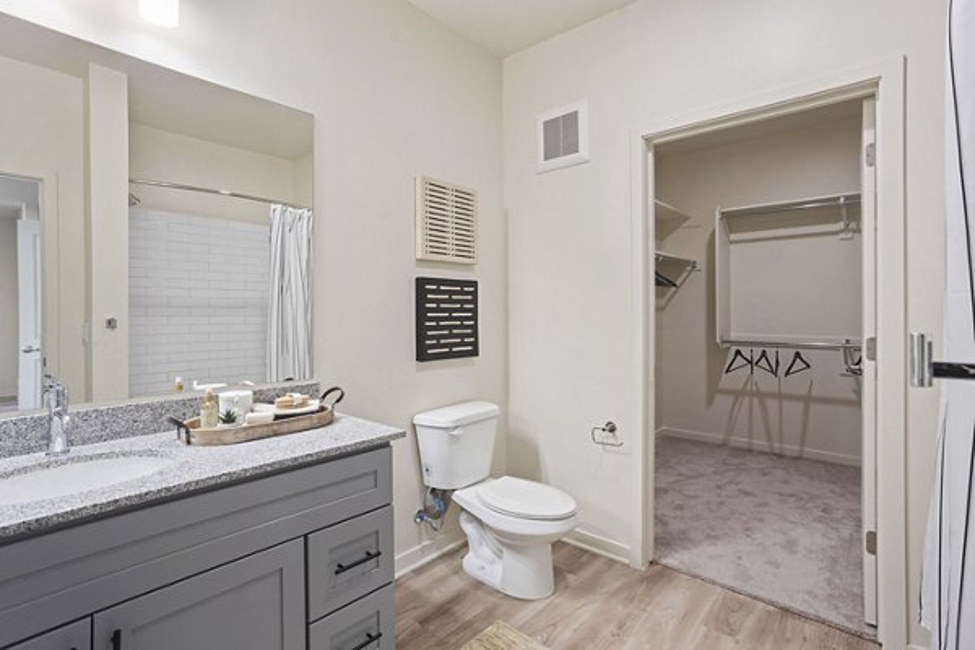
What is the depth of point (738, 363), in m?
4.37
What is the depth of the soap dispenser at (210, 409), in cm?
145.7
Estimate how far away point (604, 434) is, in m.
2.48
